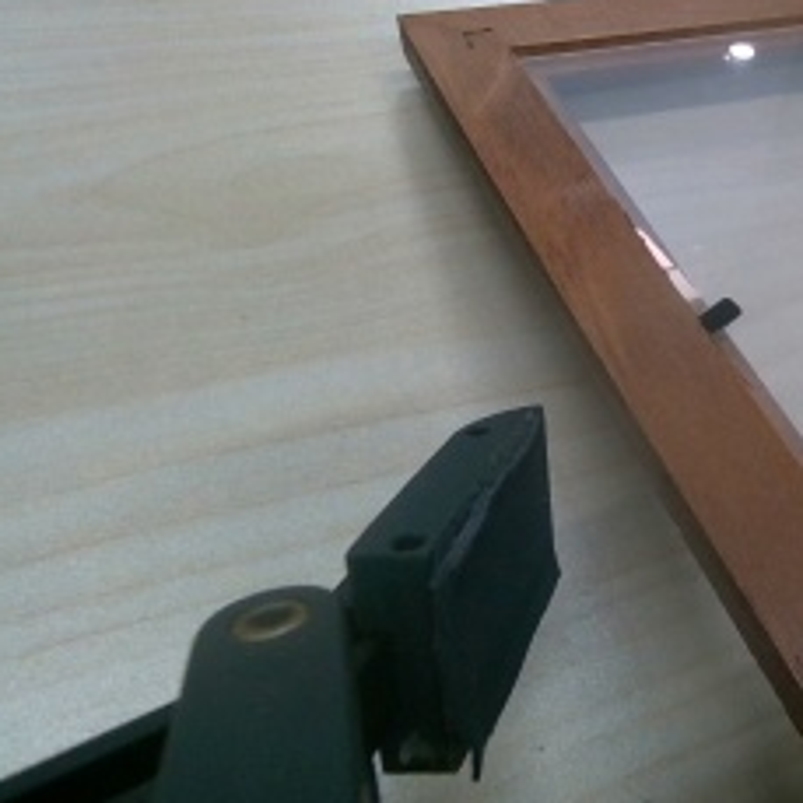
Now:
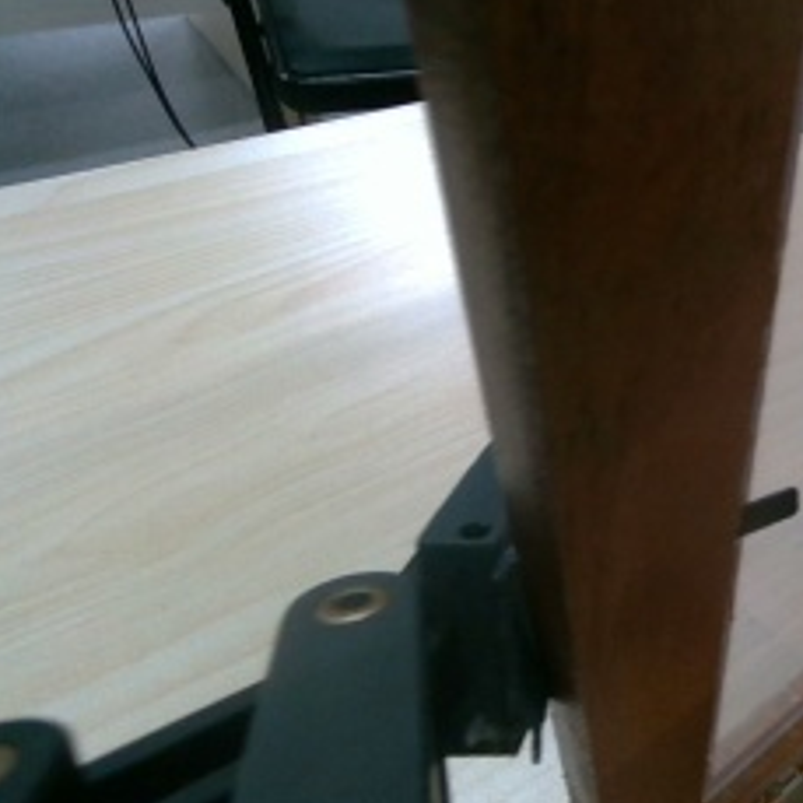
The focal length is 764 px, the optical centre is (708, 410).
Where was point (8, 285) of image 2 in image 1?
out of view
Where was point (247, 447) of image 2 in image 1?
[388, 117]
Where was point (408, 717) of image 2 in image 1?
on the gripper
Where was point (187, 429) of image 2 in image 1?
[306, 68]
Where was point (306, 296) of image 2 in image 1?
out of view
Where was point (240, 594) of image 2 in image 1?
[359, 327]
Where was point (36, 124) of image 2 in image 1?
out of view
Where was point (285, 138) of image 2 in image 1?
out of view
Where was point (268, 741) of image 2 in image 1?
on the gripper
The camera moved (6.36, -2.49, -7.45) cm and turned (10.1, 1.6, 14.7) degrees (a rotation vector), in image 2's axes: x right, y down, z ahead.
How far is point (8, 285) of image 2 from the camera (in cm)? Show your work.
In image 1: out of view, so can't triangulate
Estimated depth ≈ 26.5 cm
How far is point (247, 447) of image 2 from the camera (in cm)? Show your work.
In image 1: (388, 117)
Lens distortion: small
Corrected for the turn = (388, 117) rotated by (-10.1, -1.6, -14.7) degrees = (331, 348)
Shift in y = 348 − 447 = -99 px
Pixels from centre = 348 − 410 = -62 px
Depth = (focal length × move down − pixels from centre × move ahead) / shift = (764 × (-2.49) − (-62) × (-7.45)) / (-99) = (-1902.36 − 461.9) / (-99) = -2364.26 / (-99) = 23.9 cm
